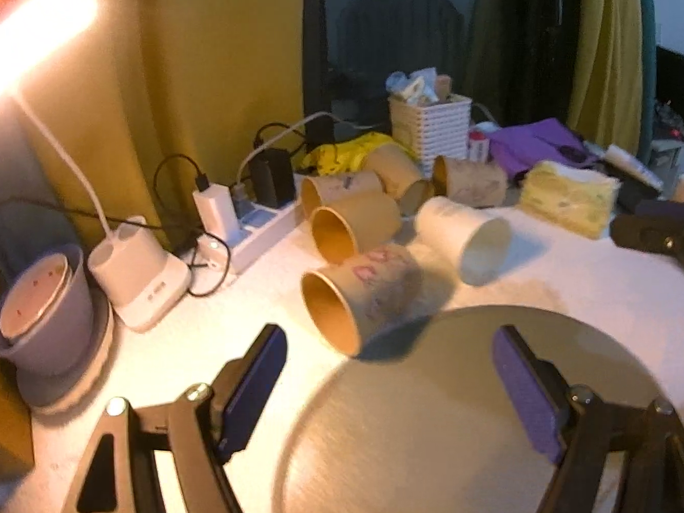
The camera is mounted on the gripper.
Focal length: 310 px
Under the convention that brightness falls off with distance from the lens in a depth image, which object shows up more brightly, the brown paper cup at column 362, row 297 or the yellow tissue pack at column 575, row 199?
the brown paper cup
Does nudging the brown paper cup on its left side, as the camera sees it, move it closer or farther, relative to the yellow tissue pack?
closer
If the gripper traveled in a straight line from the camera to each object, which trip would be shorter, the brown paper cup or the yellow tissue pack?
the brown paper cup
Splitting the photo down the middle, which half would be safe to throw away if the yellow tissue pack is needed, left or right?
left
